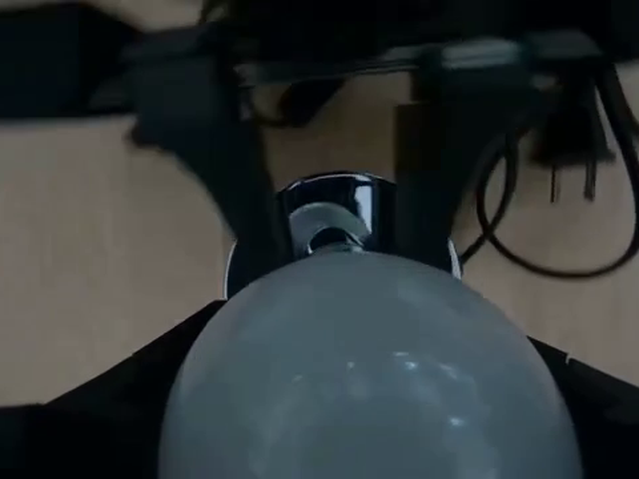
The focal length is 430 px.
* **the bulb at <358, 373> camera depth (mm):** 55
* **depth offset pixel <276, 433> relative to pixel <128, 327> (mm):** -153
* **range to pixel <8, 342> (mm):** 202
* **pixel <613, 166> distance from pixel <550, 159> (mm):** 32
